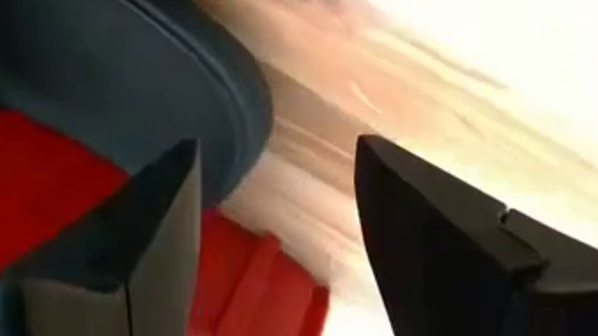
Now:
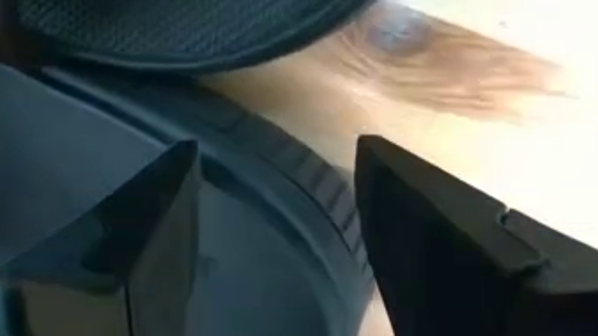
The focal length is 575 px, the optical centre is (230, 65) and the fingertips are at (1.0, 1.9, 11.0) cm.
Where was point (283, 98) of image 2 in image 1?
[235, 11]
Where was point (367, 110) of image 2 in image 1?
[283, 27]
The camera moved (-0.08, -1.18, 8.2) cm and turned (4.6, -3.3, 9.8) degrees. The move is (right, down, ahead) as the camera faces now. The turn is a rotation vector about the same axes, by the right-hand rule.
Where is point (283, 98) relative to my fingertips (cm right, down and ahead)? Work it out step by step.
Match in image 1: (235, 11)
Lens distortion: small
With the camera's turn undone = (235, 11) rotated by (-4.6, 3.3, -9.8) degrees = (263, 54)
Parallax in y = 54 − 98 = -44 px
Pixels from centre = 54 − 65 = -11 px
Depth = (focal length × move down − pixels from centre × move ahead) ÷ parallax = (575 × (-1.18) − (-11) × 8.2) ÷ (-44) = (-678.5 − (-90.2)) ÷ (-44) = -588.3 ÷ (-44) = 13.4 cm
Right of the camera = (x − centre x) × depth ÷ focal length = (283 − 230) × 13.4 ÷ 575 = 1.2 cm
Down from the camera = (y − centre y) × depth ÷ focal length = (98 − 65) × 13.4 ÷ 575 = 0.8 cm
Offset = (right, down, depth) − fingertips = (1.2, 0.8, 13.4) − (1.0, 1.9, 11.0) = (0.2, -1.1, 2.4) cm
Between the fingers? no
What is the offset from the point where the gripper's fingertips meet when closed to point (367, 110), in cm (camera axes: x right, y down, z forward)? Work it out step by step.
Match in image 1: (283, 27)
Lens distortion: small
With the camera's turn undone = (283, 27) rotated by (-4.6, 3.3, -9.8) degrees = (313, 62)
Parallax in x = 313 − 367 = -54 px
Pixels from centre = 313 − 230 = 83 px
Depth = (focal length × move right − pixels from centre × move ahead) ÷ parallax = (575 × (-0.08) − 83 × 8.2) ÷ (-54) = (-46 − 680.6) ÷ (-54) = -726.6 ÷ (-54) = 13.5 cm
Right of the camera = (x − centre x) × depth ÷ focal length = (367 − 230) × 13.5 ÷ 575 = 3.2 cm
Down from the camera = (y − centre y) × depth ÷ focal length = (110 − 65) × 13.5 ÷ 575 = 1.1 cm
Offset = (right, down, depth) − fingertips = (3.2, 1.1, 13.5) − (1.0, 1.9, 11.0) = (2.2, -0.8, 2.5) cm
Between the fingers? no
